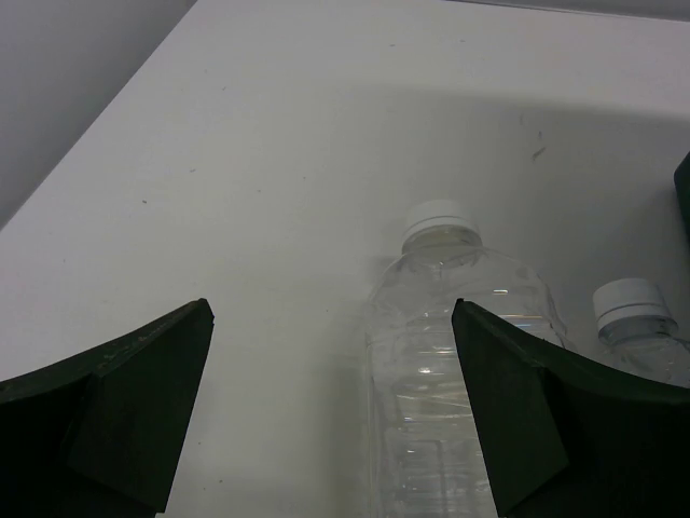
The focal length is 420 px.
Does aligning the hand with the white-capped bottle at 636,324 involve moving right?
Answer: Yes
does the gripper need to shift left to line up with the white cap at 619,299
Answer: No
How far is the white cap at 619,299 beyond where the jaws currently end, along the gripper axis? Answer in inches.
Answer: 1.2 inches along the approach axis.
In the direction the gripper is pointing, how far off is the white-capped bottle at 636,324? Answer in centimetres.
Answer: The white-capped bottle at 636,324 is 1.6 centimetres ahead.
